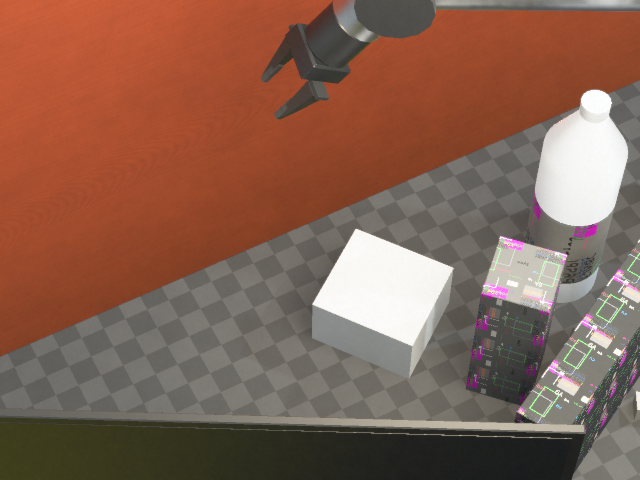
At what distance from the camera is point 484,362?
178.2 centimetres

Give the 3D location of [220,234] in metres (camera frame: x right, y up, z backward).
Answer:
(-0.147, 0.008, -2.468)

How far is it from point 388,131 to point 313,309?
0.702 metres

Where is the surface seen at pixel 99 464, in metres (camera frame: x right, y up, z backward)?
(-0.179, -0.182, -1.353)

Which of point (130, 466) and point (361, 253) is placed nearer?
point (130, 466)

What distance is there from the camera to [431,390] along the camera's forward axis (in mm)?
1841

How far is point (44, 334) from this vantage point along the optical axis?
8.013ft

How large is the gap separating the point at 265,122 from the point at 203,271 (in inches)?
17.02

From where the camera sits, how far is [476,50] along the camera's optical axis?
7.960 feet

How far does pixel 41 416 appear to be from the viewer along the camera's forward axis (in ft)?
4.235

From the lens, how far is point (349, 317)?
1807 mm

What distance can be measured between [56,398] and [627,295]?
2.067ft

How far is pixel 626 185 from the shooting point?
1999mm

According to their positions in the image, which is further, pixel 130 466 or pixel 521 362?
pixel 521 362

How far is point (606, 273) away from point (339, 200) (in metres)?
0.705

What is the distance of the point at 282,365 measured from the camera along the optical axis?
1858mm

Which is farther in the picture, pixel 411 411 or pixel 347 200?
pixel 347 200
